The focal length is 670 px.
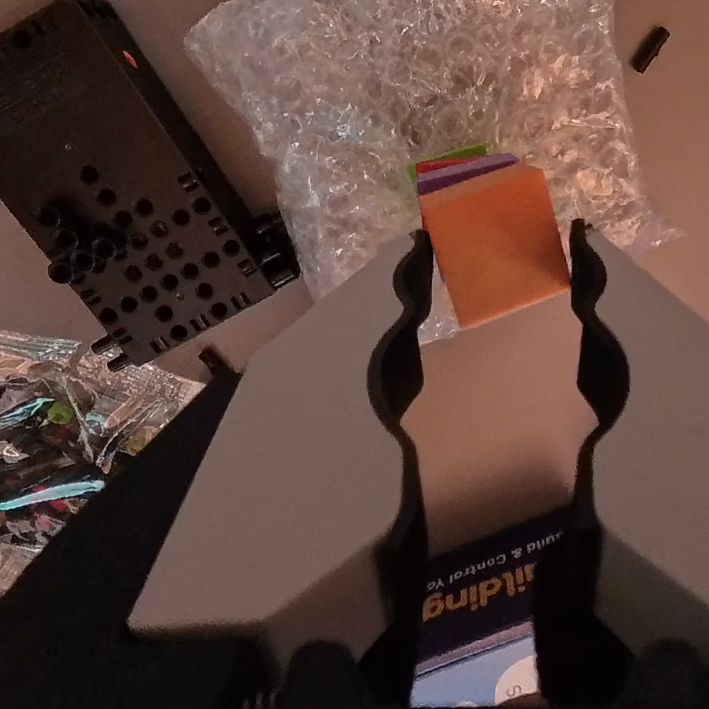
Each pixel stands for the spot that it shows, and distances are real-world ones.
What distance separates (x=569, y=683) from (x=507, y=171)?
0.199m

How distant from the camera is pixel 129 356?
253 mm

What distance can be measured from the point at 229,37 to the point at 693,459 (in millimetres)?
183

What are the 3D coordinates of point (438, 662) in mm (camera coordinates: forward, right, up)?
(248, 34, -110)

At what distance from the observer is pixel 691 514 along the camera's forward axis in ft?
0.224

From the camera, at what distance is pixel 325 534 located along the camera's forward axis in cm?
7.5

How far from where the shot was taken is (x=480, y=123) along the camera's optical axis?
0.212m

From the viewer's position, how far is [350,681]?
2.42 inches

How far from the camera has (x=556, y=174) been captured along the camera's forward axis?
0.209m

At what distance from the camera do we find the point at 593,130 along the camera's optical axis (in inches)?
7.84

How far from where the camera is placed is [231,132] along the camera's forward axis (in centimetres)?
24.2

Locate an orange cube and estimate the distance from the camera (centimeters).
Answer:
(494, 249), 12.9 centimeters

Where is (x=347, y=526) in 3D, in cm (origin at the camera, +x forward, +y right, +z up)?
(7.5, 0.1, -1.8)

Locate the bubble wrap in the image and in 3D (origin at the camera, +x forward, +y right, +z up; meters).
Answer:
(447,55), at (0.204, 0.031, 0.095)
